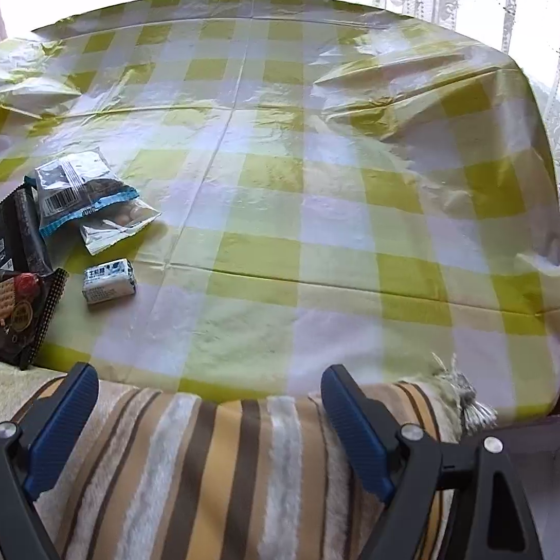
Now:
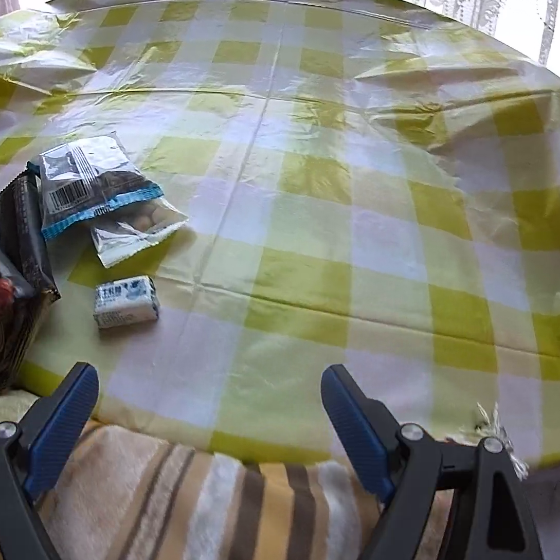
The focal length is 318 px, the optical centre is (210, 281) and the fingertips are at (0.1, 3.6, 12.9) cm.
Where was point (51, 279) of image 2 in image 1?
[51, 268]
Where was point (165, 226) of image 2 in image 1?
[141, 220]
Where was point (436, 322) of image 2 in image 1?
[384, 284]
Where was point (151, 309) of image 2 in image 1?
[129, 284]
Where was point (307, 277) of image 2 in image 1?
[262, 254]
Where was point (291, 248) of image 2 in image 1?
[248, 231]
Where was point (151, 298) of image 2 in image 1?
[129, 274]
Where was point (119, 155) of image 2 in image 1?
[101, 166]
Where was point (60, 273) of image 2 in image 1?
[56, 264]
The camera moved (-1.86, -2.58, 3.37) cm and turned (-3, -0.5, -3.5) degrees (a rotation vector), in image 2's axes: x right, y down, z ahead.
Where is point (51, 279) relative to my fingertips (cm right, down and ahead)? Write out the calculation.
In image 1: (51, 268)
Lens distortion: too large to triangulate
Estimated depth ≈ 16.4 cm
Right of the camera ≈ -9.0 cm
Down from the camera ≈ -0.1 cm
From the fingertips = (right, down, depth) − fingertips = (-9.0, -0.1, 16.4) − (0.1, 3.6, 12.9) = (-9.1, -3.7, 3.5) cm
If I closed now, would that point be between the fingertips? no
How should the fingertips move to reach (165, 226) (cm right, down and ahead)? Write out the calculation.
In image 1: (141, 220)
Lens distortion: small
Corrected for the turn = (141, 220) rotated by (3, 0.5, 3.5) degrees = (147, 199)
Disparity in y = 199 − 226 = -27 px
Pixels from centre = 199 − 281 = -82 px
Depth = (focal length × move down − pixels from centre × move ahead) ÷ disparity = (318 × (-2.58) − (-82) × 3.37) ÷ (-27) = (-820.44 − (-276.34)) ÷ (-27) = -544.1 ÷ (-27) = 20.2 cm
Right of the camera = (x − centre x) × depth ÷ focal length = (165 − 210) × 20.2 ÷ 318 = -2.9 cm
Down from the camera = (y − centre y) × depth ÷ focal length = (226 − 281) × 20.2 ÷ 318 = -3.5 cm
From the fingertips = (right, down, depth) − fingertips = (-2.9, -3.5, 20.2) − (0.1, 3.6, 12.9) = (-3.0, -7.1, 7.3) cm
If I closed now, would that point be between the fingertips? no
